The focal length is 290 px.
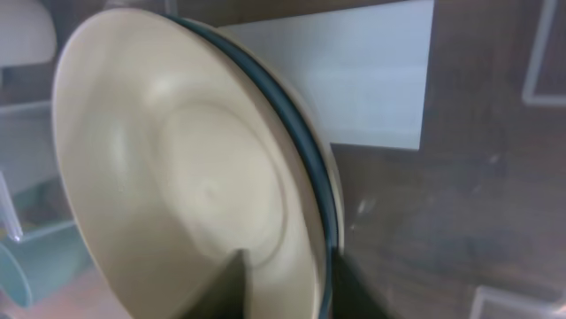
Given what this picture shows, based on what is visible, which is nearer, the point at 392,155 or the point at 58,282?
the point at 392,155

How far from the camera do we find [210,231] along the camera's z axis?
215mm

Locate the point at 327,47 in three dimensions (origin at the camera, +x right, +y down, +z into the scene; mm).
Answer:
(26, -62, 160)

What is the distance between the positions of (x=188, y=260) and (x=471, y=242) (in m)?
0.19

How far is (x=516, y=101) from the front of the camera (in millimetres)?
130

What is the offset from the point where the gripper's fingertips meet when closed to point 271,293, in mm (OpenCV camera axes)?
(-6, 49, 83)

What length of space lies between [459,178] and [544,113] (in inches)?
1.75

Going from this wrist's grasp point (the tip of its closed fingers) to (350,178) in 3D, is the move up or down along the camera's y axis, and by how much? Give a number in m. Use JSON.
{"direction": "up", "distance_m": 0.023}

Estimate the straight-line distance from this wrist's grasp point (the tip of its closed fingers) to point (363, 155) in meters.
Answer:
0.10

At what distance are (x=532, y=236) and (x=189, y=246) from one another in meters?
0.21

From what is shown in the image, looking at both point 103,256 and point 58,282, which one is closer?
point 103,256

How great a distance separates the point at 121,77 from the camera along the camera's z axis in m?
0.18

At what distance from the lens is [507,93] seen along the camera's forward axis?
5.12 inches

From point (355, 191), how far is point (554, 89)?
103mm

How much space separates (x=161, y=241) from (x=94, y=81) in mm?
125

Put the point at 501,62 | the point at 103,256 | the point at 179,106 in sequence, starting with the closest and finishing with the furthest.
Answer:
the point at 501,62, the point at 179,106, the point at 103,256

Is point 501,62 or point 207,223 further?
point 207,223

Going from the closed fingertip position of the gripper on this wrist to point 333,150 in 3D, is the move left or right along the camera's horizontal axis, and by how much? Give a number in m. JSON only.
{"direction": "right", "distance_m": 0.033}

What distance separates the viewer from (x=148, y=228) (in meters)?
0.23

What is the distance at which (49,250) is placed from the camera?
0.28 metres

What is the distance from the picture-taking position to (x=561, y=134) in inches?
4.95

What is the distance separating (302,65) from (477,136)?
0.10 m

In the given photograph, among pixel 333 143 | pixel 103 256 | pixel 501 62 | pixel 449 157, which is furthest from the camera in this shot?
pixel 103 256

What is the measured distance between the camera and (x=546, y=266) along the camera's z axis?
141 mm

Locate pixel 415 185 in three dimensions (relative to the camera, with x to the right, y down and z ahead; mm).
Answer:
(75, 15, 160)

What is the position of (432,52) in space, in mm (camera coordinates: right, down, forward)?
(74, -52, 139)

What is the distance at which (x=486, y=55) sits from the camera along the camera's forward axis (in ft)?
0.42
